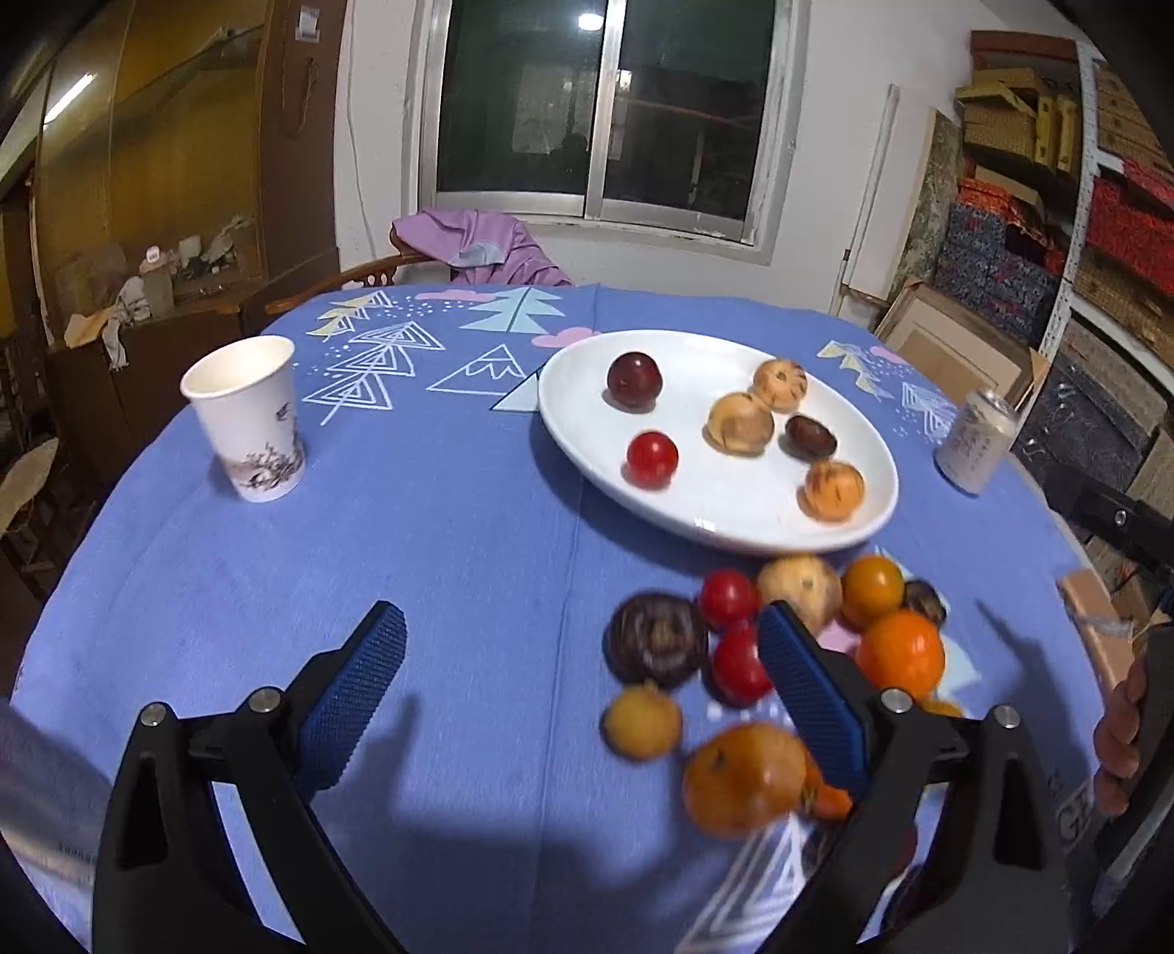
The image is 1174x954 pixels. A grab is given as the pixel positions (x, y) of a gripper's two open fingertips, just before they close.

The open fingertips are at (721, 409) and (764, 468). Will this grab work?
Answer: Yes

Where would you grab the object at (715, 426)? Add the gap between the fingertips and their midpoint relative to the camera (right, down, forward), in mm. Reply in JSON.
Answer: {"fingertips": [[692, 421], [781, 451]], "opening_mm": 67, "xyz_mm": [109, -33, 298]}

